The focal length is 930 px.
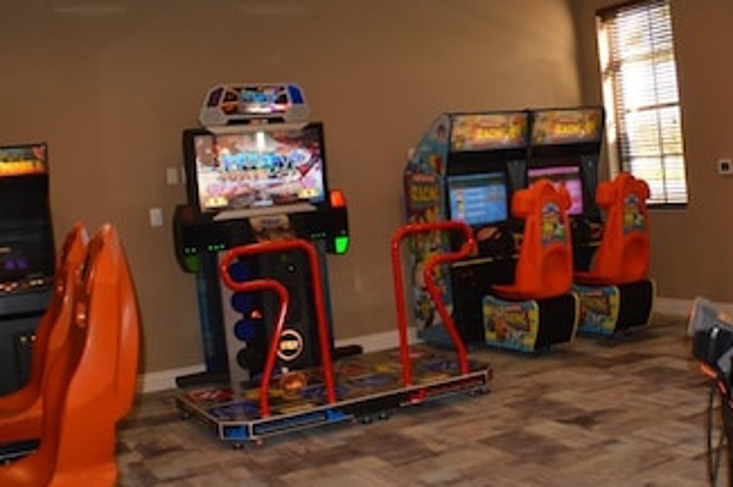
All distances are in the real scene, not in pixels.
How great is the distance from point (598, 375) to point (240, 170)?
2828 mm

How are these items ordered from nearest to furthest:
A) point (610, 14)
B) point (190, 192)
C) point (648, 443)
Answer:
point (648, 443)
point (190, 192)
point (610, 14)

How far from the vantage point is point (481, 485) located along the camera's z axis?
4132 mm

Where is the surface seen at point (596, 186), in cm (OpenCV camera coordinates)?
(197, -49, 779)

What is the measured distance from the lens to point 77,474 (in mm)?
2975

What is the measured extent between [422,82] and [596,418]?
3.87 meters

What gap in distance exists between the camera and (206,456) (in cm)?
509

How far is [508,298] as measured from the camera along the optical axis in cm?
683

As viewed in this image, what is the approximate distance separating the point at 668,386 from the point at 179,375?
3.57 metres

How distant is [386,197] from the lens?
25.5 ft

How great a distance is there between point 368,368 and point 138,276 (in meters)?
1.95

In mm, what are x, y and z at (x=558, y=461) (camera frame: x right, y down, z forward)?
(898, 1011, 4329)

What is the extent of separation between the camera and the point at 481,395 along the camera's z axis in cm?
570

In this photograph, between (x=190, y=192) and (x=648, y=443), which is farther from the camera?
(x=190, y=192)

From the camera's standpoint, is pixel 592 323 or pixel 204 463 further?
pixel 592 323

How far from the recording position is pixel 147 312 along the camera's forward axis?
7038 millimetres

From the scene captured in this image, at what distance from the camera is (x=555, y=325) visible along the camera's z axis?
21.8ft

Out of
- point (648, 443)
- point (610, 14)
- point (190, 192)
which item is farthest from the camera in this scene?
point (610, 14)

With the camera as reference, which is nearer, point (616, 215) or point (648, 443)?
point (648, 443)

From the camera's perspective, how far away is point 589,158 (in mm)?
7826

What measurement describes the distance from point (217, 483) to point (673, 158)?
5.00 metres

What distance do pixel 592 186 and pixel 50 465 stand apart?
5672 millimetres

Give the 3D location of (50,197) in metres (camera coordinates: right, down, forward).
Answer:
(-2.18, -0.33, 6.69)
